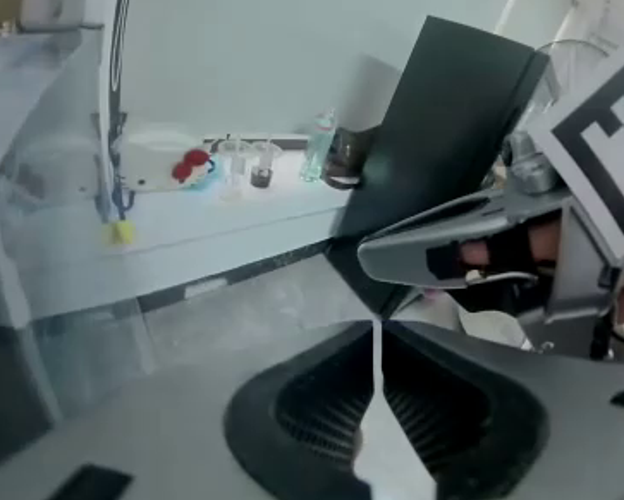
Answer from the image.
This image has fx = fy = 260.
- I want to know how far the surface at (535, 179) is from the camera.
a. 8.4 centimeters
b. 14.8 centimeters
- a
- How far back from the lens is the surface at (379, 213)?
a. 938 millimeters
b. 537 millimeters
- a
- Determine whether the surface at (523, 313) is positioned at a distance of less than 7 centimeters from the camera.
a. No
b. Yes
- a
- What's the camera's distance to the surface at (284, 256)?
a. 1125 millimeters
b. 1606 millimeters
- a
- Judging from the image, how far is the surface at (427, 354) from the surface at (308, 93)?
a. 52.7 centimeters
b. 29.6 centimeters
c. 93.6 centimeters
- c
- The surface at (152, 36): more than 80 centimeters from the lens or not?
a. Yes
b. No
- b
